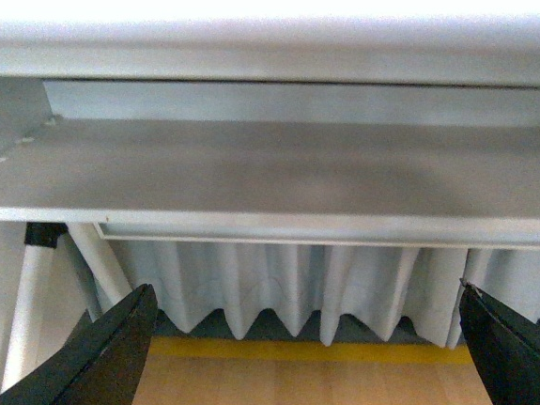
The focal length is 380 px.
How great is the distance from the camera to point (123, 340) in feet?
0.26

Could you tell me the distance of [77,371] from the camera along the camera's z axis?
0.07m

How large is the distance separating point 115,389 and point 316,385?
2.482 feet

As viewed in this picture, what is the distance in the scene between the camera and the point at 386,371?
0.76 metres

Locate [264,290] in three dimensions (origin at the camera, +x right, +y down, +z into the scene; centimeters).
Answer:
(-1.2, 19.1, 81.1)

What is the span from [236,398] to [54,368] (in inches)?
29.62

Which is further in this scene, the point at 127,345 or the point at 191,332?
the point at 191,332

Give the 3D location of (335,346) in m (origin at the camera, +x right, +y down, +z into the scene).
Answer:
(0.141, 0.309, 0.802)

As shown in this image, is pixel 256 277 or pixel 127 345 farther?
pixel 256 277

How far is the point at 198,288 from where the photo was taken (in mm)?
813

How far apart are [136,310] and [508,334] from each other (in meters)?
0.08

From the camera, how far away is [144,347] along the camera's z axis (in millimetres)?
91

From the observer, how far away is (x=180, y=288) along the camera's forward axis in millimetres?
787

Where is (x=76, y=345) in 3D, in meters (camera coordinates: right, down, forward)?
(-0.039, 0.029, 0.074)

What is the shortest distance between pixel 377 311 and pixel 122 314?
2.506ft

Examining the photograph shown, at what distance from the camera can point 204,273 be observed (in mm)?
826

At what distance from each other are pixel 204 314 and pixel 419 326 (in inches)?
17.33

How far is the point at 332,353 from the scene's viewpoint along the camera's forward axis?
0.79 m

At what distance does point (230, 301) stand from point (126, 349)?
0.73 meters

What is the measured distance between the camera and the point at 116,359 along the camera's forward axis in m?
0.08
